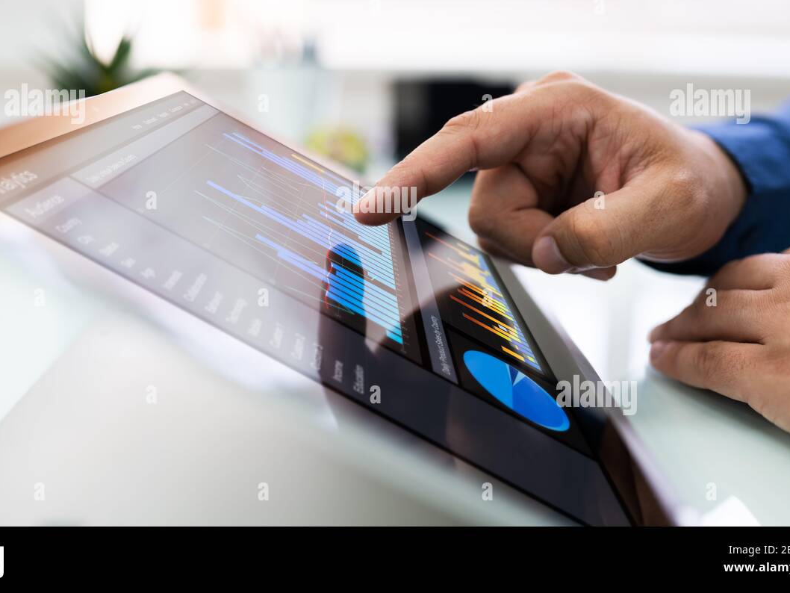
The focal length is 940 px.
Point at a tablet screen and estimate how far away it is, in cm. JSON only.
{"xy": [308, 281], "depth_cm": 26.5}
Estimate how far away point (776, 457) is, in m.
0.28
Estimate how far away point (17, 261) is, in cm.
21.9
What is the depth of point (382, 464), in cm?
20.9
